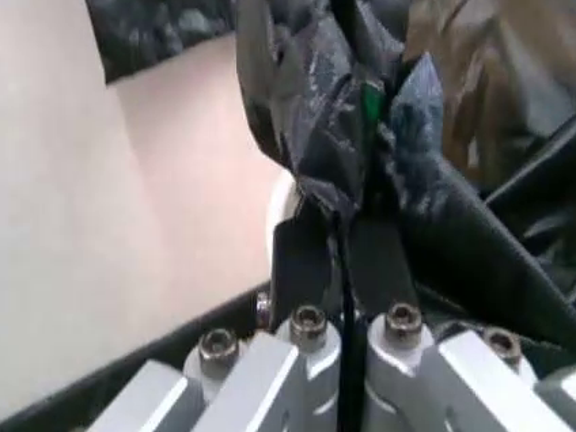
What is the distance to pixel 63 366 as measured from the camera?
0.51m

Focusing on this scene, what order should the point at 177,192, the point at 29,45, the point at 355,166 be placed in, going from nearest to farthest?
1. the point at 355,166
2. the point at 29,45
3. the point at 177,192

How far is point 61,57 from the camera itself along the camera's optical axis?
1.348 ft

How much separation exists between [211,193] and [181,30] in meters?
0.15

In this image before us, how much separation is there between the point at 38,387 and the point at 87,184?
7.82 inches

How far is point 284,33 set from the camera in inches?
4.67

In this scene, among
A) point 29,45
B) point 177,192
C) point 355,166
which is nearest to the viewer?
point 355,166

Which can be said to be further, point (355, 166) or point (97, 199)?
point (97, 199)

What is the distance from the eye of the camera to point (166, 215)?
50.5cm

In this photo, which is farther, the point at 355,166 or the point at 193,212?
the point at 193,212

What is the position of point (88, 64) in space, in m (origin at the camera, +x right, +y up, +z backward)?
(-0.193, 0.110, -0.422)

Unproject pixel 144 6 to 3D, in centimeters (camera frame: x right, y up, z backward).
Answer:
(-12.4, 13.6, -37.7)

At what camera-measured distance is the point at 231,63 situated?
0.48 m

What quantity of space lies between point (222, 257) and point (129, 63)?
232 mm

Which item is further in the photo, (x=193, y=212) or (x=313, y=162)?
(x=193, y=212)

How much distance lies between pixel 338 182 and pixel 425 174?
0.03 m

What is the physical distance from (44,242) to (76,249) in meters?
0.03

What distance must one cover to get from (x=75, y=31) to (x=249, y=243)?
26.7 cm

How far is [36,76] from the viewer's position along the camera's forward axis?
407 millimetres

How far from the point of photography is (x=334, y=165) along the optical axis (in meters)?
0.11

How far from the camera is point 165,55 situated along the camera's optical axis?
15.85 inches

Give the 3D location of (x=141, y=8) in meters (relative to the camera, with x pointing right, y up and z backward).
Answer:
(-0.126, 0.134, -0.376)

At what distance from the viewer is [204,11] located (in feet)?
1.39
